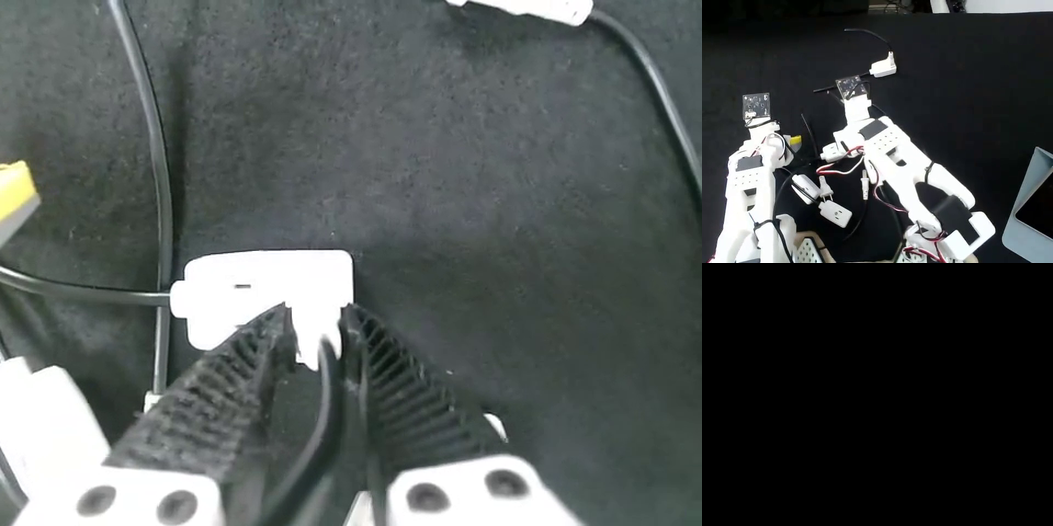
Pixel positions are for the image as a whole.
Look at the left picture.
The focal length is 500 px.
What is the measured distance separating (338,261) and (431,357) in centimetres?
4.4

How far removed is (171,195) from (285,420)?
0.083m

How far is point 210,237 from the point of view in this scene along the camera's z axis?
0.528 feet

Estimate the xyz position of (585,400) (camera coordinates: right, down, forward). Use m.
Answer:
(0.072, 0.044, 0.151)

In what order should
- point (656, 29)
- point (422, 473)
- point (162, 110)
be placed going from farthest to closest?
point (162, 110) → point (656, 29) → point (422, 473)

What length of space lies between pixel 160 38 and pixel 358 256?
0.298 feet

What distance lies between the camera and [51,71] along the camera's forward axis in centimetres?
16.1

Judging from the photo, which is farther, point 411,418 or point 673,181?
point 673,181

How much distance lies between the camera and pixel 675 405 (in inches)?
5.80

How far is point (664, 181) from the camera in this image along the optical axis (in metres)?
0.141

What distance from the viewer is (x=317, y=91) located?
0.494 feet

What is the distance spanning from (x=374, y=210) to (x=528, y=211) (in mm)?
45

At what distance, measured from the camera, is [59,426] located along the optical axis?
6.05 inches

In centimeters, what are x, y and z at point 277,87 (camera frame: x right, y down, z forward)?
(-2.1, -5.1, 15.2)

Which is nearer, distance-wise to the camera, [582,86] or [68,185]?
[582,86]

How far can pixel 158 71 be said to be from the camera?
0.513ft

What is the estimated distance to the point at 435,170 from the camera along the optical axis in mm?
149
